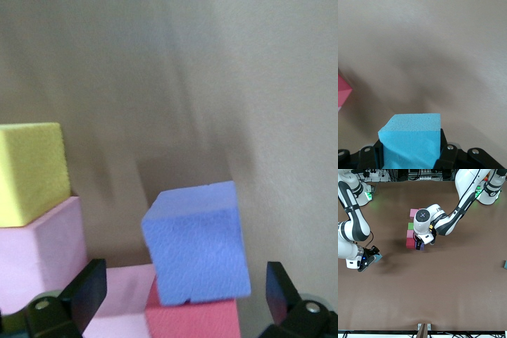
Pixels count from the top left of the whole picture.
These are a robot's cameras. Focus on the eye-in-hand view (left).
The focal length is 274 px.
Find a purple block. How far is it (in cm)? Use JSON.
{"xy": [196, 243], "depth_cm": 14.4}
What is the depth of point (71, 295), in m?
0.114
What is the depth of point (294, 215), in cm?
21.8
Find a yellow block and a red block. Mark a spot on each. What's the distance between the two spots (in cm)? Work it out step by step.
Yellow block: pixel (18, 173), depth ≈ 16.1 cm
Red block: pixel (195, 320), depth ≈ 15.7 cm
Offset across the image ≈ 13.6 cm
Depth offset = 16.1 - 15.7 = 0.4 cm
Straight-line distance = √(offset across the image² + depth offset²) = √(13.6² + 0.4²) = 13.6 cm
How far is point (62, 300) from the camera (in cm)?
11.1
